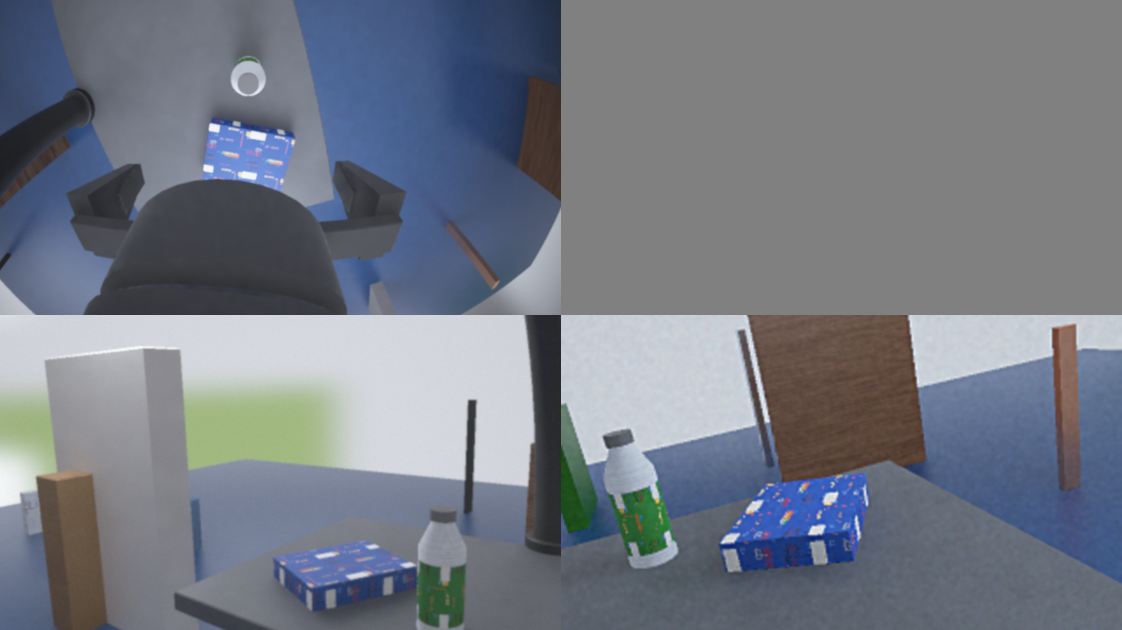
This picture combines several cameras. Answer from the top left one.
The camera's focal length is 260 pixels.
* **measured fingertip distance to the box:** 385 mm.
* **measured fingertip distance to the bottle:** 235 mm.
